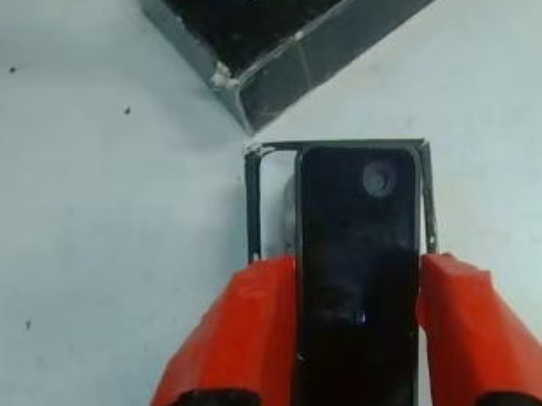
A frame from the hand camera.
Report the depth value at the spot at pixel (238,110). I need it in meters. Digits only. Answer: 0.155
farther from camera: the spot at pixel (336,384) than the spot at pixel (152,323)? Answer: no
Depth ordering question: the spot at pixel (13,104) in front of the spot at pixel (87,353) relative to the camera? Answer: no
